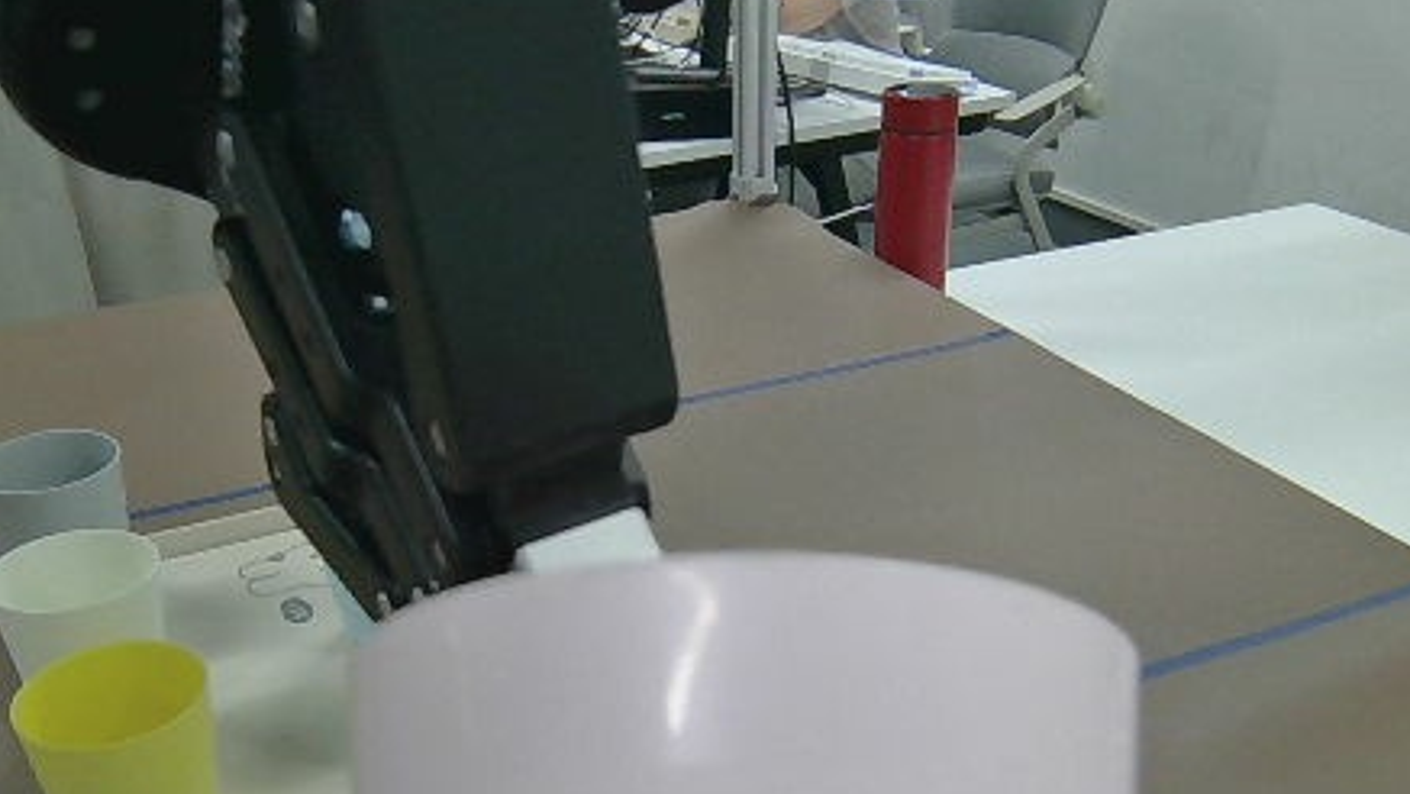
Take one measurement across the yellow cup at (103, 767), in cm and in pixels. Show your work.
True span ≈ 6.7 cm
Edge pixels: (43, 783), (215, 740)
Span in the image = √((215 − 43)² + (783 − 740)²) = 177 px
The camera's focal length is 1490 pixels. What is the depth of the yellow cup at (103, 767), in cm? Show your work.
Distance = focal length × true span / span in the image = 1490 × 6.7 / 177 = 56.4 cm
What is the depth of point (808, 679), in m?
0.14
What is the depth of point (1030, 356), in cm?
107.0
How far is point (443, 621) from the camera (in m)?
0.15
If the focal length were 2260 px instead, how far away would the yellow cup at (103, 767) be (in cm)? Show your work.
Distance = focal length × true span / span in the image = 2260 × 6.7 / 177 = 85.5 cm
